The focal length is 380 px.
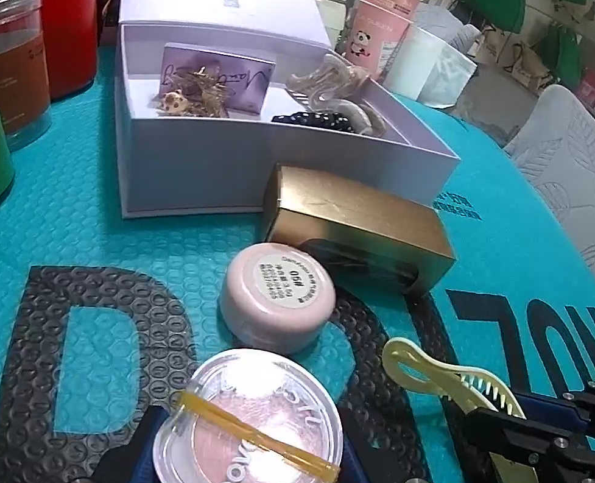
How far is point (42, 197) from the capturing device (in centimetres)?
17.7

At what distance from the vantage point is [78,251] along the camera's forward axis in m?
0.158

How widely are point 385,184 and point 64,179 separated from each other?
20.2 cm

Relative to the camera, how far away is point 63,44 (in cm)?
23.2

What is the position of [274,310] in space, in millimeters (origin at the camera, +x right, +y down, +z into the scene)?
(-9, 27, 144)

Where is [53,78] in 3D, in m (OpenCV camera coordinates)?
(-0.192, -0.150, 0.244)

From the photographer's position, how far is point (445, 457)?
14.4 centimetres

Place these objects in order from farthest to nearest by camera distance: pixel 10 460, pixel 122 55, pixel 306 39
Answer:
pixel 306 39 > pixel 122 55 > pixel 10 460

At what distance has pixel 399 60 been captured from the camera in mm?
523

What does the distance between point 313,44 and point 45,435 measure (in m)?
0.415

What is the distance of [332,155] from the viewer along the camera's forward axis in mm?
210

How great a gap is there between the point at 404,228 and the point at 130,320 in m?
0.140

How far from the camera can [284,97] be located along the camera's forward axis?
367mm

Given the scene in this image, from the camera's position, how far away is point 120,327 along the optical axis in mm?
138

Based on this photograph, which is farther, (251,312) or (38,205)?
(38,205)

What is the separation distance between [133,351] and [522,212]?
443 millimetres

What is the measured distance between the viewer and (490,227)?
1.081ft

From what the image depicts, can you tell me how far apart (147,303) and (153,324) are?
0.038 feet

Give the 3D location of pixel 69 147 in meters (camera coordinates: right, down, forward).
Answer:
(-0.149, -0.071, 0.215)

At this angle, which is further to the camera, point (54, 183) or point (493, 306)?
point (493, 306)

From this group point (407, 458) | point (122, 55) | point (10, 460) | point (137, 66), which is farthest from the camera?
point (137, 66)

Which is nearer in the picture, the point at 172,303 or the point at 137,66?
the point at 172,303

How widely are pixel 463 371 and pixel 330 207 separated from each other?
96mm
